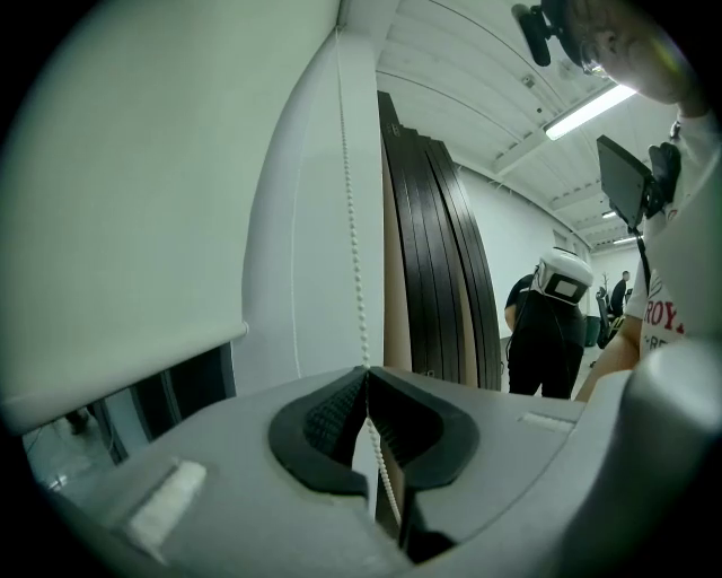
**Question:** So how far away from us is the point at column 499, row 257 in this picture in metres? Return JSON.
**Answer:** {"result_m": 1.71}

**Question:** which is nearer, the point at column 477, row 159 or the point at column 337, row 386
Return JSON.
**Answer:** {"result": "point at column 337, row 386"}

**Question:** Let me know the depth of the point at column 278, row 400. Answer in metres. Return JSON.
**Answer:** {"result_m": 0.06}

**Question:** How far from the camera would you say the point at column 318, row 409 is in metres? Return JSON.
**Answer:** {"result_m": 0.06}

